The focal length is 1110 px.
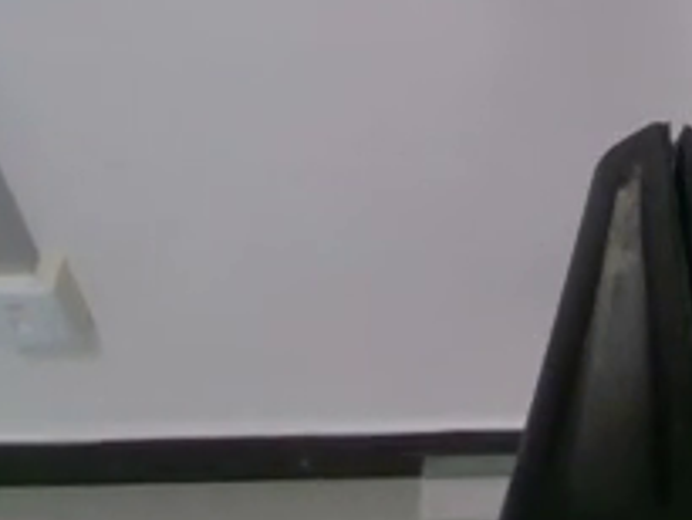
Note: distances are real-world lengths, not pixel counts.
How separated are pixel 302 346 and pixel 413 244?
0.143 meters

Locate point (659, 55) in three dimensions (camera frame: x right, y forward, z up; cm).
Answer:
(18.2, 62.1, 11.9)

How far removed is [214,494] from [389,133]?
16.68 inches

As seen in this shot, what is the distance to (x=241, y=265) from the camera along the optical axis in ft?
2.609

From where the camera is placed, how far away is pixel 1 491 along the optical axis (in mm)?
1021

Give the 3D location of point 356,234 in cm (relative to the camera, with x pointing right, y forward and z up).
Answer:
(1.0, 76.0, 1.7)

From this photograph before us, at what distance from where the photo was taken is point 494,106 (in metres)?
0.663

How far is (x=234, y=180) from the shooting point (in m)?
0.733

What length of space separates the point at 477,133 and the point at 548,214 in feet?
0.278

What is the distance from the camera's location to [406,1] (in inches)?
24.25

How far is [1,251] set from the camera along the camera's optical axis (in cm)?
78.7

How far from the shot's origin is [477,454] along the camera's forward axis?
3.071ft

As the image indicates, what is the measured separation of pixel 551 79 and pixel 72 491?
586 millimetres

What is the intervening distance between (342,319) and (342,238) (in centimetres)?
8.6

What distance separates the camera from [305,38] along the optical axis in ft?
2.113

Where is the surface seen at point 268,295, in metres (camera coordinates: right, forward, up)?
(-0.051, 0.815, -0.025)

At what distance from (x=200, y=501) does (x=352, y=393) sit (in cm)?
18.0

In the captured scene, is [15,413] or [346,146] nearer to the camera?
[346,146]

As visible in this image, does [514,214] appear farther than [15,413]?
No

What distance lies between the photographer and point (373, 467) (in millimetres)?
955
